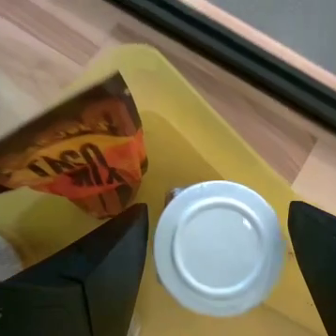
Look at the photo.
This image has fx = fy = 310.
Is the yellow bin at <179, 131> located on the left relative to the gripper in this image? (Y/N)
Y

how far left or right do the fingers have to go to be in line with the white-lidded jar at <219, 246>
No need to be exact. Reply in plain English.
Lining my fingers up with the white-lidded jar at <219, 246> takes a sideways move of 3mm left.

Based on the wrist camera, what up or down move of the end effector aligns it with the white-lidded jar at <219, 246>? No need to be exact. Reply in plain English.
To bring the jaws onto the white-lidded jar at <219, 246> vertically in the wrist view, the gripper should travel 5mm down.

